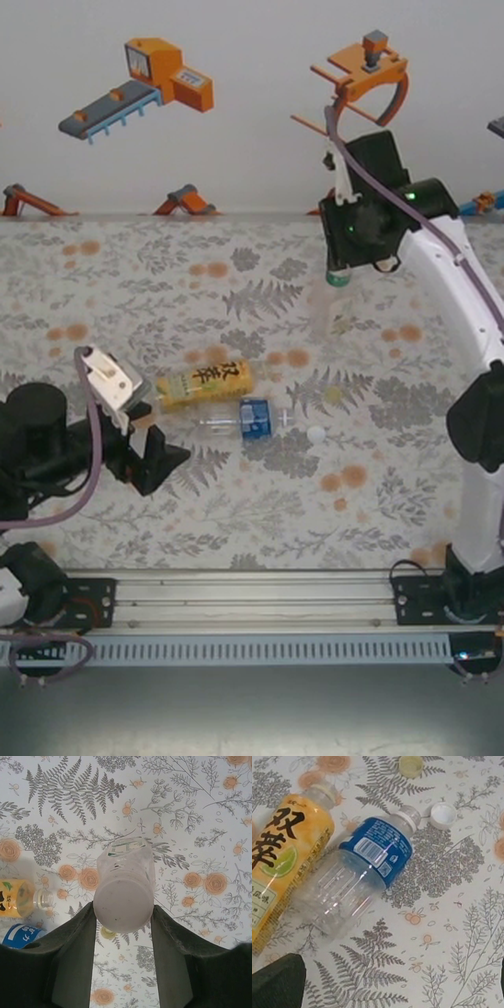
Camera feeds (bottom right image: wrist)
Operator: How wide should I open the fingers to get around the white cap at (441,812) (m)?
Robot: 0.032
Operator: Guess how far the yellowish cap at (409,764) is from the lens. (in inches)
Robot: 17.9
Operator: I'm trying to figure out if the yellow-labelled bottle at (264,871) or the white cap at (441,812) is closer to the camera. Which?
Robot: yellow-labelled bottle
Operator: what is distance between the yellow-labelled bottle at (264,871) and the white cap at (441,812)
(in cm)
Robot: 21.9
